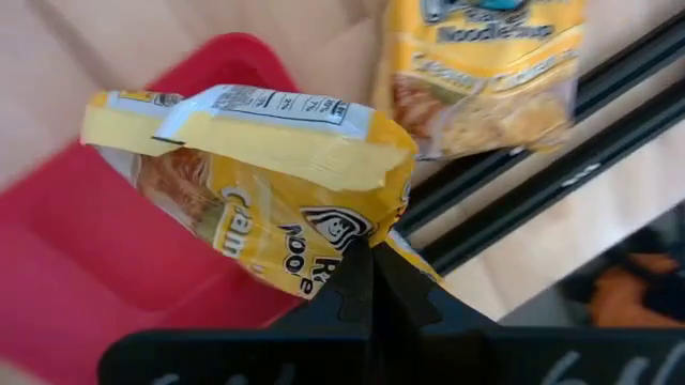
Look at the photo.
The distance from the black frame rail @ <657, 49> to the yellow packet @ <253, 134> is 31.5cm.
In this photo, of the black frame rail @ <657, 49> and the yellow packet @ <253, 134>, the more distant one is the black frame rail.
